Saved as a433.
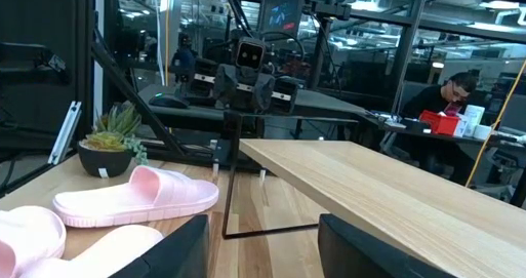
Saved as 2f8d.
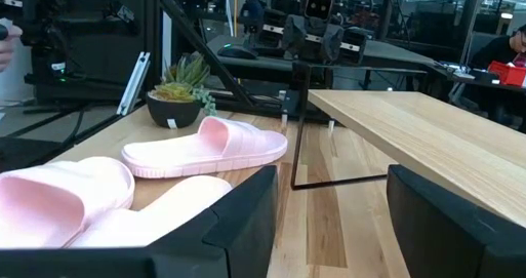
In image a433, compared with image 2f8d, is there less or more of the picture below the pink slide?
Less
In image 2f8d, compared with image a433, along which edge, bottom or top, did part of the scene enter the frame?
Bottom
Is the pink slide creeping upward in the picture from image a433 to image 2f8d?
Yes
